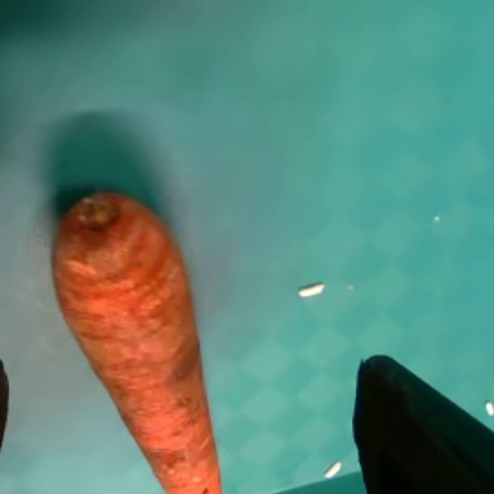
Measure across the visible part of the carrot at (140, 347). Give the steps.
Physical size ≈ 2.4 cm
Edge pixels: (87, 359), (196, 336)
Size in the image = √((196 − 87)² + (359 − 336)²) = 111 px
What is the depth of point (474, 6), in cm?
13.8
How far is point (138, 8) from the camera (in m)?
0.12
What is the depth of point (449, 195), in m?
0.16
